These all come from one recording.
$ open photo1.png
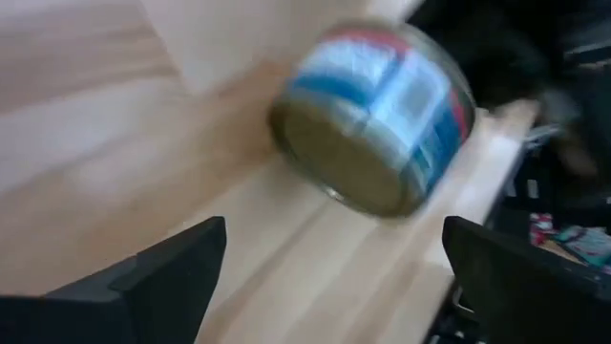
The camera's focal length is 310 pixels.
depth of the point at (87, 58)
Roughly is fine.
It's 11 cm away.

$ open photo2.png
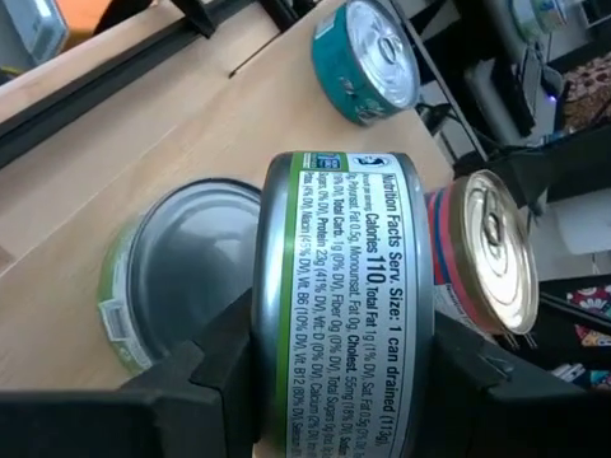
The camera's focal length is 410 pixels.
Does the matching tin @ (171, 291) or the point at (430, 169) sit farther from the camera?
I'd go with the point at (430, 169).

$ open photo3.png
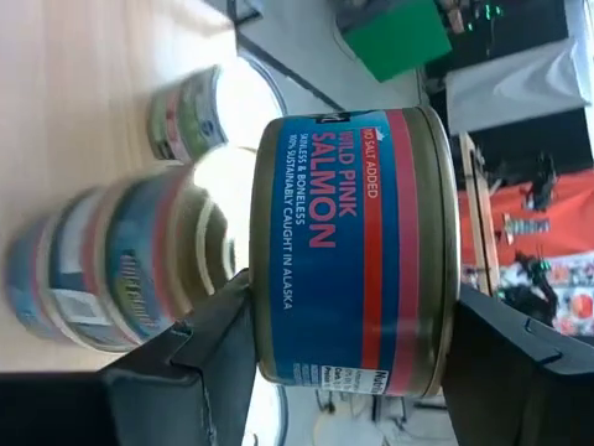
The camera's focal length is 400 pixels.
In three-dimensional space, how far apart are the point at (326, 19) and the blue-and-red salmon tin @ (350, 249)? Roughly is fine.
Best guess: 340 cm.

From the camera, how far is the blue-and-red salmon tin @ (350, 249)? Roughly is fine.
Around 9 cm.

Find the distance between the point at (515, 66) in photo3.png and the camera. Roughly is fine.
Roughly 369 cm from the viewpoint.

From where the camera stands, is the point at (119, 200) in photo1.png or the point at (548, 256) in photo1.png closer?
The point at (548, 256) in photo1.png, it seems.

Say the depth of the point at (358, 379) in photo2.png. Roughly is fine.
8 cm from the camera.

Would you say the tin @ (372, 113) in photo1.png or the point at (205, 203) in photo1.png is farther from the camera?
The point at (205, 203) in photo1.png is farther.

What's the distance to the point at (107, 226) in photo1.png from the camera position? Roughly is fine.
That's 11 cm.

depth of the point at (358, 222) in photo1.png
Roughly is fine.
Somewhere near 21 cm.

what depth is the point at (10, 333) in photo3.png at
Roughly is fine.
Somewhere near 20 cm.

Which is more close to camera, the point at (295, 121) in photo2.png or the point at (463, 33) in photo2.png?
The point at (295, 121) in photo2.png is in front.

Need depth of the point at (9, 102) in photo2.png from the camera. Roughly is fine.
It's 26 cm away.

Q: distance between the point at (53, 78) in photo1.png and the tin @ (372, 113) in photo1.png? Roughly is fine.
They're about 11 cm apart.

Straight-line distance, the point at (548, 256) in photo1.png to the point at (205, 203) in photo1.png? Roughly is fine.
I'd say 12 cm.

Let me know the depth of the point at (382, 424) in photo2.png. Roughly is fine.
8 cm from the camera.

